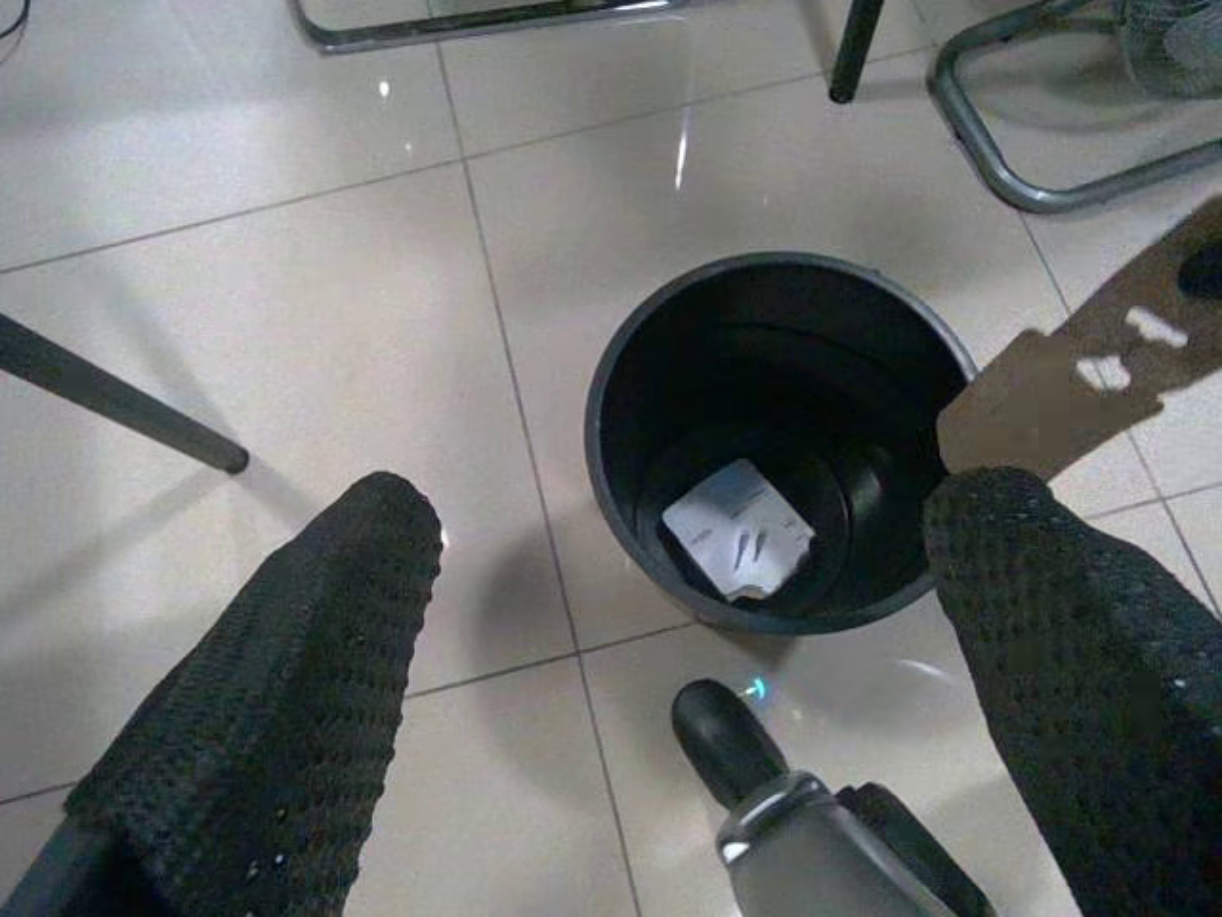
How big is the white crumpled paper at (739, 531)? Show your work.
Real span: about 11.3 cm
Opposite edges: (698, 484), (784, 582)
Apparent span = sqrt((784 - 698)^2 + (582 - 484)^2) = 130 px
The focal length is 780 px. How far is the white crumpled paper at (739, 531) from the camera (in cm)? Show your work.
Distance = focal length * real span / apparent span = 780 * 11.3 / 130 = 67.8 cm
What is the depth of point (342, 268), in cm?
80.7
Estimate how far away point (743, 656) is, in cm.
67.4
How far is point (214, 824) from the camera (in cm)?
6.1
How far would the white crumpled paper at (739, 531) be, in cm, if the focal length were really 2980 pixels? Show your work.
Distance = focal length * real span / apparent span = 2980 * 11.3 / 130 = 259.0 cm
